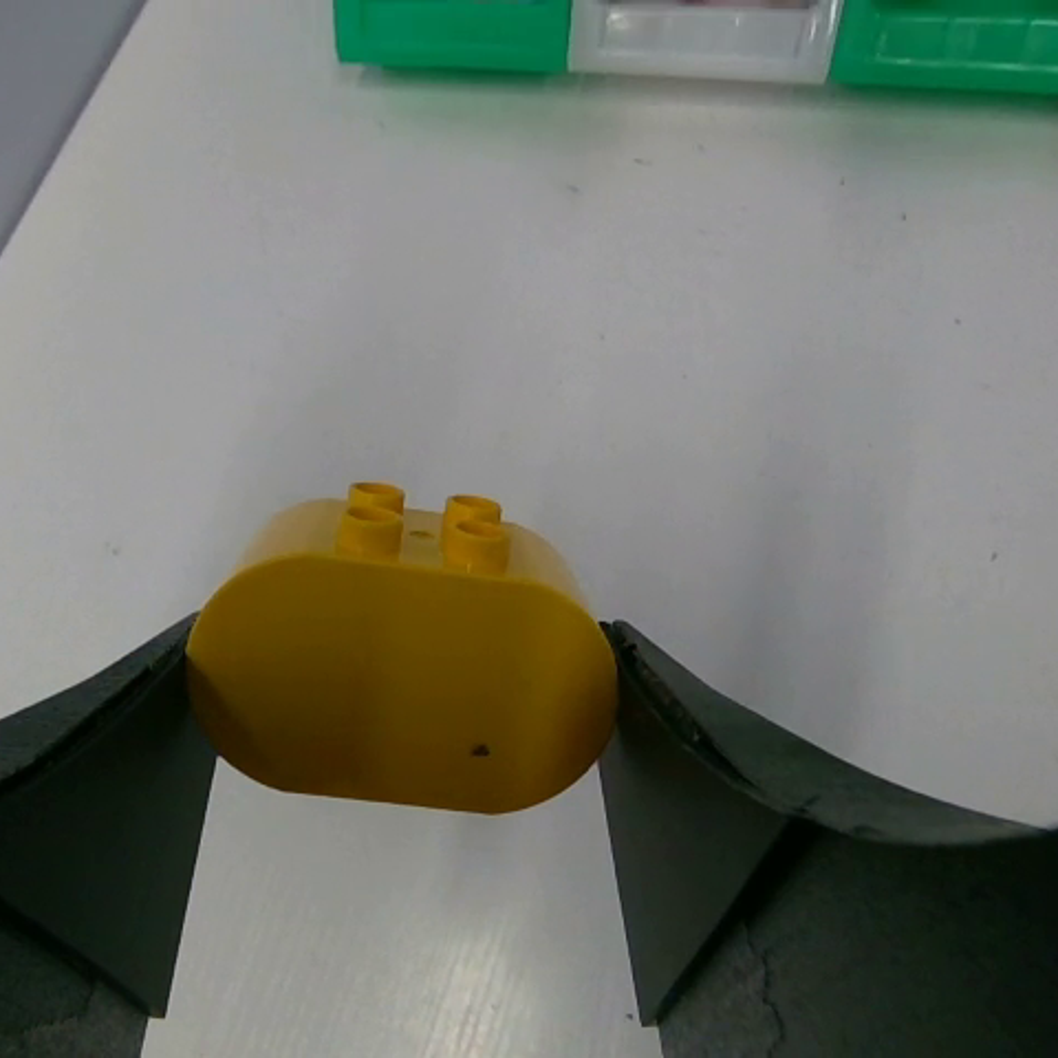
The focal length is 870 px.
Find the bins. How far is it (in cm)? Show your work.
Pixel: (448, 34)
Edges: (336, 37), (567, 37)
Apparent size = 567 - 336 = 231 px
Physical size ≈ 11.9 cm
Distance = focal length * physical size / apparent size = 870 * 11.9 / 231 = 44.8 cm
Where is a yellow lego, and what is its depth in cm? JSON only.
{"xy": [393, 679], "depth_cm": 12.2}
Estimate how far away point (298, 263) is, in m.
0.43
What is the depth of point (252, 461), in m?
0.40
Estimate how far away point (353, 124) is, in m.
0.46
